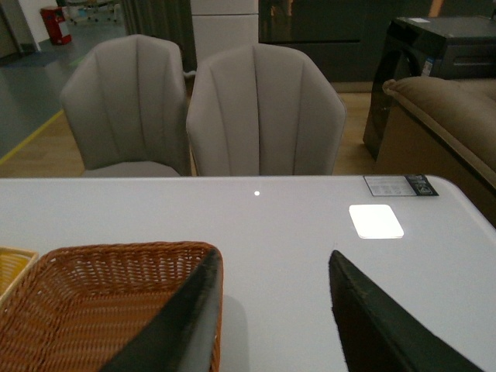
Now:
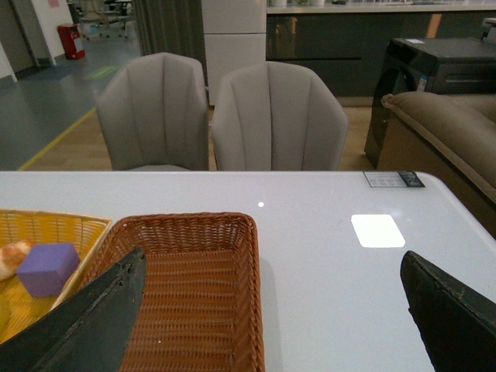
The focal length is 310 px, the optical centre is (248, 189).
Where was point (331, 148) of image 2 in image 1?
[326, 144]
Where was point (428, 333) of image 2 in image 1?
on the gripper
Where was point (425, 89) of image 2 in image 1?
[431, 74]
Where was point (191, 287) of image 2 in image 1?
hidden
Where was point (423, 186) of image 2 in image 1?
[436, 194]
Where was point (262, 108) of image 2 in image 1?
[247, 99]
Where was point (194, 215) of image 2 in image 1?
[145, 246]
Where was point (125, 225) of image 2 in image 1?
[53, 260]
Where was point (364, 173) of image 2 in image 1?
[365, 178]
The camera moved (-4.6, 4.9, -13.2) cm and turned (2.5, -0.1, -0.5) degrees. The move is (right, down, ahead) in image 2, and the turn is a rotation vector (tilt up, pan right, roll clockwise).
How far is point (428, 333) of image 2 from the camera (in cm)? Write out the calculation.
Same point in image 1: it moves with the camera, so can't triangulate
Depth by eye ≈ 8.4 cm
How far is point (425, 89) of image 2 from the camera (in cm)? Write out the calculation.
Same point in image 1: (431, 74)
Lens distortion: small
With the camera's turn undone = (431, 74) rotated by (-2.5, 0.1, 0.5) degrees = (430, 91)
Disparity in x = 430 - 425 = 5 px, too small to triangulate
Depth by eye ≈ 163.7 cm
